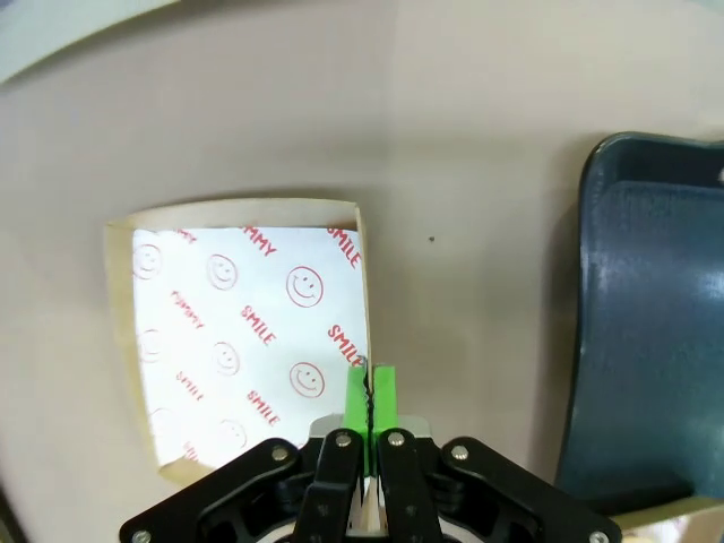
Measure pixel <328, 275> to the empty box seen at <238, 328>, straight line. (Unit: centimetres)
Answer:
I get 5.4 centimetres.
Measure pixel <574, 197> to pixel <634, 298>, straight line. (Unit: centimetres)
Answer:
I get 6.0 centimetres.
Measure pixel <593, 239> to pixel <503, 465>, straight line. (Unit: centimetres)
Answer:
I get 13.0 centimetres.
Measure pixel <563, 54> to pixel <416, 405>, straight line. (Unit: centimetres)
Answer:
I get 19.1 centimetres.
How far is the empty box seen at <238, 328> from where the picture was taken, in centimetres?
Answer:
19.3 centimetres.
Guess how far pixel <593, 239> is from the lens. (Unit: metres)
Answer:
I'd say 0.172 metres.
